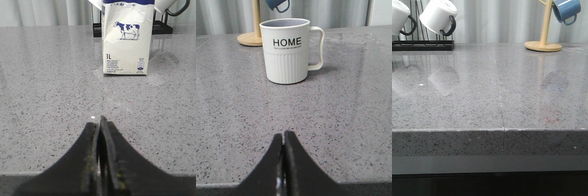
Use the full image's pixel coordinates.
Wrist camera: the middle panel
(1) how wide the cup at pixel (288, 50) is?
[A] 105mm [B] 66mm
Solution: A
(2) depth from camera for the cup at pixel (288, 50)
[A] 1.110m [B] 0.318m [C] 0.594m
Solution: B
